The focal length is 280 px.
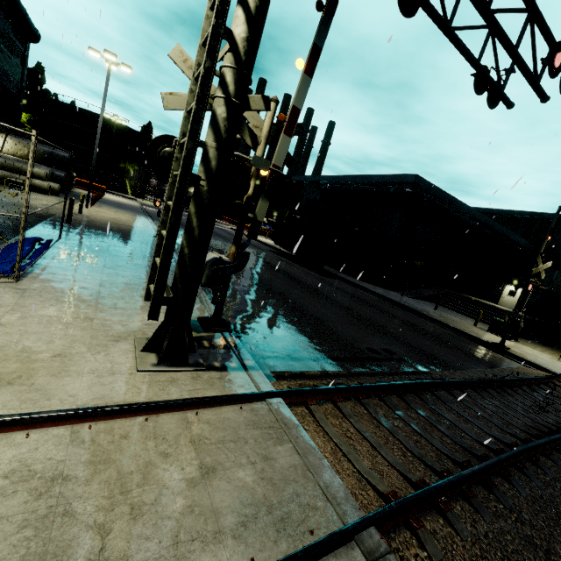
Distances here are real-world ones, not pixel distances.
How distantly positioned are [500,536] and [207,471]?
380cm

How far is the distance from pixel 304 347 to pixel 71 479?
5.88 m

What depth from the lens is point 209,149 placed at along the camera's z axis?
4125 mm

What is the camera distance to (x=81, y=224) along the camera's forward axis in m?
13.9

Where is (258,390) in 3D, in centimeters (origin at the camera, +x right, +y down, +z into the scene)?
(-38, 186, 473)

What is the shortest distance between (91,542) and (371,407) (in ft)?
15.2

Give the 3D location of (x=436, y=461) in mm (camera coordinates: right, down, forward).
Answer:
(2529, 2942, 4559)

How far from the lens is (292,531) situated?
2.68 m

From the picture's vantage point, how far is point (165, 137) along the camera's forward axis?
4496mm

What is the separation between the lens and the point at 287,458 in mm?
3525

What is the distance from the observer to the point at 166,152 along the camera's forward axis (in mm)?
4527

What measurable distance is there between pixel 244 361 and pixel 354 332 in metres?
6.28

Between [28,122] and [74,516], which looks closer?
[74,516]

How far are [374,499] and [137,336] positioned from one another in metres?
4.58

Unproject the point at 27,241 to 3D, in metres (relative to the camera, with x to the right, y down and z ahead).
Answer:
(-7.15, -1.10, 7.93)

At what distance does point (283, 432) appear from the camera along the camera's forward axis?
3945 mm

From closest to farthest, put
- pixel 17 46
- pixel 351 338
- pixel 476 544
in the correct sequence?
pixel 476 544 → pixel 351 338 → pixel 17 46

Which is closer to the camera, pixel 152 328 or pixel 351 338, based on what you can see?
pixel 152 328

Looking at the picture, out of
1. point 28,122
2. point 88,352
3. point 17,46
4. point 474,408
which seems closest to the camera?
point 88,352

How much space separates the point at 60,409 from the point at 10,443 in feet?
1.43

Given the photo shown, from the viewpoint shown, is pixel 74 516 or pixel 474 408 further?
pixel 474 408

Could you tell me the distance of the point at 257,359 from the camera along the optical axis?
6188 mm

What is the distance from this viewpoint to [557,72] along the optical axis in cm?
648
